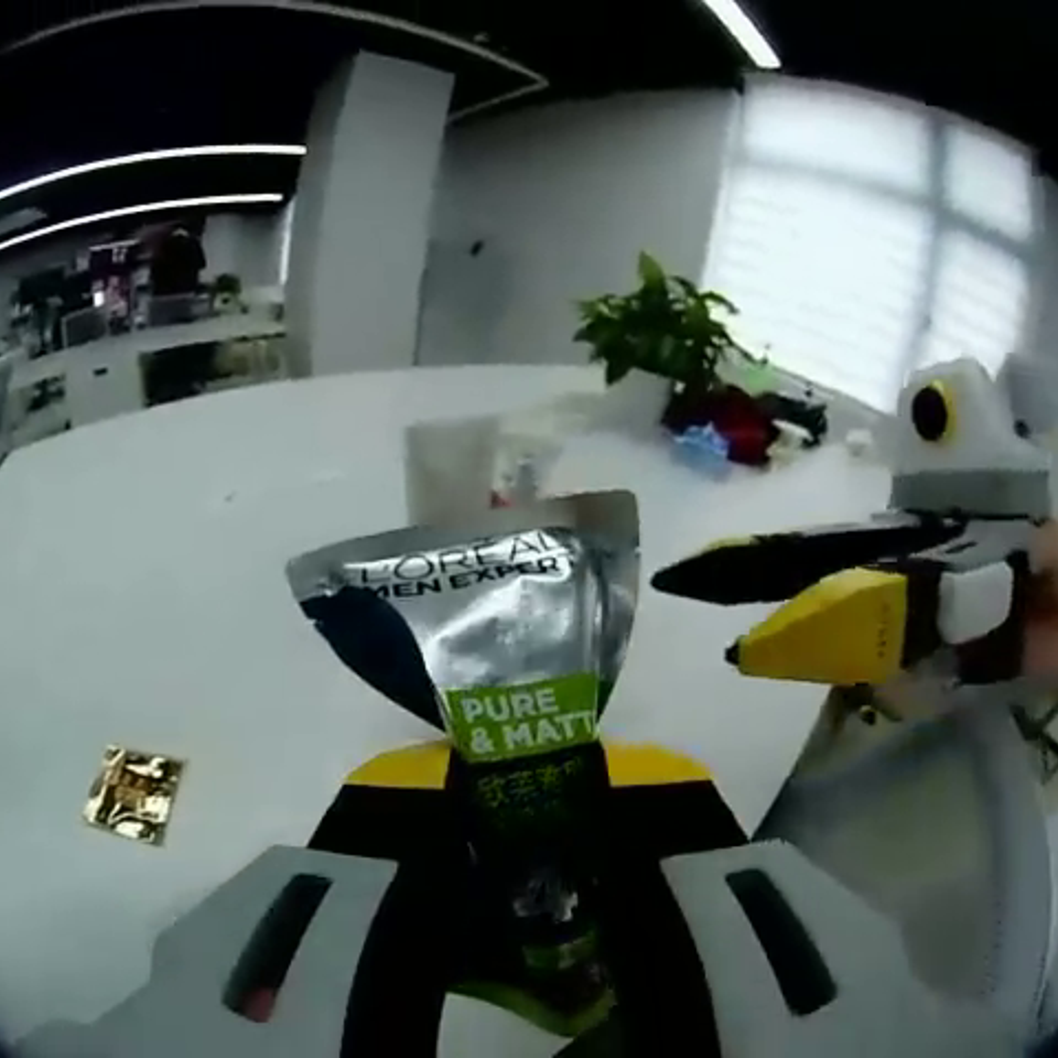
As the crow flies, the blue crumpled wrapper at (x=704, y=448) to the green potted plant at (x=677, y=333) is 283 mm.
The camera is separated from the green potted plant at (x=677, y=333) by 859 mm.
